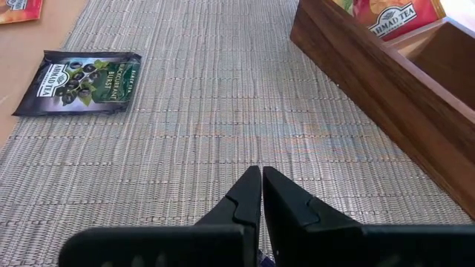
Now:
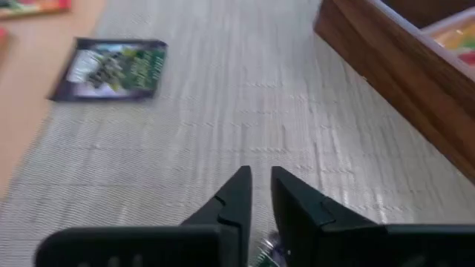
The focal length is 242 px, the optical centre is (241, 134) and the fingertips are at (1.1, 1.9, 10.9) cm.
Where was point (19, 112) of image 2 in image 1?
out of view
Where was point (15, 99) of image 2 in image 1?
out of view
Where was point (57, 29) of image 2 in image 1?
[25, 42]
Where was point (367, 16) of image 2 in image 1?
[338, 27]
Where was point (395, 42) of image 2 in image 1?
[363, 52]
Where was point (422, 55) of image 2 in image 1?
[387, 65]
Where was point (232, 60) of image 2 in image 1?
[207, 71]
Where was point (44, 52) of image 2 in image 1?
[10, 66]
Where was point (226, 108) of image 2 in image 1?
[201, 120]
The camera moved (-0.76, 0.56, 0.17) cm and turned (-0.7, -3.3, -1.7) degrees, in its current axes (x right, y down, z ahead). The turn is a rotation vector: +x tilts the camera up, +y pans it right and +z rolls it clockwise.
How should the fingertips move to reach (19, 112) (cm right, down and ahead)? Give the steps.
Same point in image 1: out of view, so can't triangulate
Estimated depth ≈ 16.7 cm
Right of the camera ≈ -15.5 cm
Down from the camera ≈ -1.6 cm
Offset = (right, down, depth) − fingertips = (-15.5, -1.6, 16.7) − (1.1, 1.9, 10.9) = (-16.6, -3.5, 5.8) cm
Would closing now pinch that exact spot? no
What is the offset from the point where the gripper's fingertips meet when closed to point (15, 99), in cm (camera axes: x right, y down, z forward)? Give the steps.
Same point in image 1: out of view, so can't triangulate
Estimated depth ≈ 17.3 cm
Right of the camera ≈ -16.4 cm
Down from the camera ≈ -2.6 cm
Offset = (right, down, depth) − fingertips = (-16.4, -2.6, 17.3) − (1.1, 1.9, 10.9) = (-17.5, -4.5, 6.4) cm
Would closing now pinch that exact spot? no
